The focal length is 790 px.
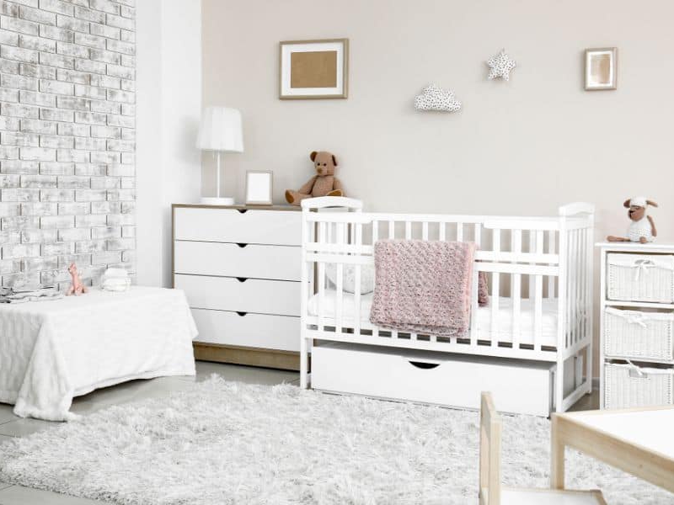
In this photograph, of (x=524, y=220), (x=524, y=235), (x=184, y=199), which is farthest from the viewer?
(x=184, y=199)

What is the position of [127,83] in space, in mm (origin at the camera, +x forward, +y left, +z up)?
(4220, 1119, 903)

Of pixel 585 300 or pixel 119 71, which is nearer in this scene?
pixel 585 300

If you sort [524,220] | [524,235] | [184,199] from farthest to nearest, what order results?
[184,199] > [524,235] > [524,220]

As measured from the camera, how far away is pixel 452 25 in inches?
152

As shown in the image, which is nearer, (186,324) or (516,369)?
(516,369)

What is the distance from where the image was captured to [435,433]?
9.30 feet

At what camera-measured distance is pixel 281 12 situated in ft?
14.0

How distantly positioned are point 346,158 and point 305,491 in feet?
7.28

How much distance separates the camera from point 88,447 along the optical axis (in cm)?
267

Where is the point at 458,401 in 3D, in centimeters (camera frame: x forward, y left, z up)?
(321, -50, -61)

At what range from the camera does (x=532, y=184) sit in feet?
12.3

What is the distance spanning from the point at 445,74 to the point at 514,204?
2.39ft

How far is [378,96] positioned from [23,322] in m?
2.03

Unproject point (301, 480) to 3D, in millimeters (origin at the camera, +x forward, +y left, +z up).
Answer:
(2359, 107, -681)

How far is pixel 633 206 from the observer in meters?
3.24

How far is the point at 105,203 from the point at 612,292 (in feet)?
8.33

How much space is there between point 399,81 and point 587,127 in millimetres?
957

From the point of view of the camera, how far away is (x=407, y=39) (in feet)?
13.1

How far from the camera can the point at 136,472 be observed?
2424mm

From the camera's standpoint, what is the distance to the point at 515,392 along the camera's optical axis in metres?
3.13

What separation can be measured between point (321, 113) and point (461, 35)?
32.8 inches
